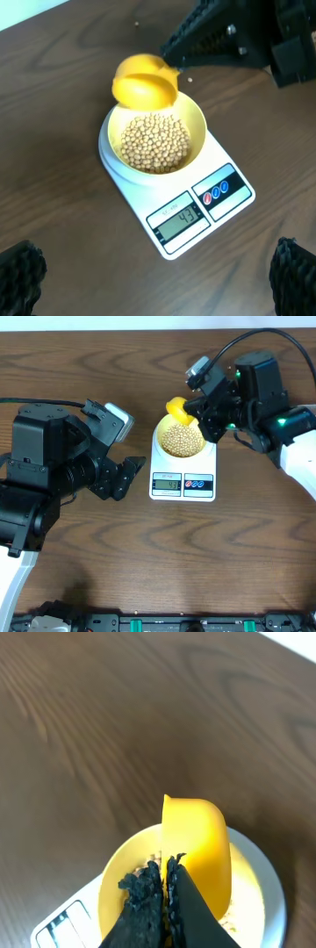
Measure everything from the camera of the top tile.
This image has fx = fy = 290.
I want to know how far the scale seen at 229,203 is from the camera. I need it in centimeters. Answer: 38.2
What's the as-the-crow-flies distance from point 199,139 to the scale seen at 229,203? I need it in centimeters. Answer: 10.0
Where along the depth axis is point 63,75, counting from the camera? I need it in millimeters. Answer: 472
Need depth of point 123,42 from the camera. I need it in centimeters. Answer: 50.5
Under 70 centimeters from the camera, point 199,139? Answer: Yes
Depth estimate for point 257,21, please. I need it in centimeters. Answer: 17.9
